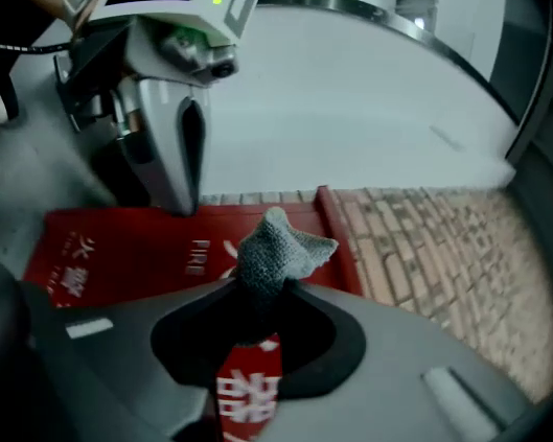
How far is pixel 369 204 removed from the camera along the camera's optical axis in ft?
1.510

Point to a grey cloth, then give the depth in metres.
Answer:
(279, 242), 0.105 metres

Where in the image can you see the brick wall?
[434, 240]

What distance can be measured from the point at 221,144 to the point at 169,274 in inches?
12.85

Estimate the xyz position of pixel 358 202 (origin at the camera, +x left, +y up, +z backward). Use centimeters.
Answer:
(-25.8, 5.5, -46.4)

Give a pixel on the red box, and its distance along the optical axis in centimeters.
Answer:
[129,240], 15.3 centimeters

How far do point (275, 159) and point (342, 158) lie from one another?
0.669 feet

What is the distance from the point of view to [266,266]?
0.099 m

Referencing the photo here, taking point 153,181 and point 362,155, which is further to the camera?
point 362,155

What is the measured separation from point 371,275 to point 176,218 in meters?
0.413

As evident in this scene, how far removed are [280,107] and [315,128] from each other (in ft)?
0.359

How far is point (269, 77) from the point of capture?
0.311 meters

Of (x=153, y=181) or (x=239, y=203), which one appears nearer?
(x=153, y=181)

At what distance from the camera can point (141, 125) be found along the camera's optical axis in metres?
0.055

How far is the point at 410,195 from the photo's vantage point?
48.7cm

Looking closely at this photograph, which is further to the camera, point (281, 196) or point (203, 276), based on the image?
point (281, 196)

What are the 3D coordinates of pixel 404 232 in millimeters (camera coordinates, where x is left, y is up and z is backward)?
(-381, -43, -405)

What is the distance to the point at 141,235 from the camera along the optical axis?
159mm

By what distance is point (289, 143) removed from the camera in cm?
37.8

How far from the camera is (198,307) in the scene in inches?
2.52
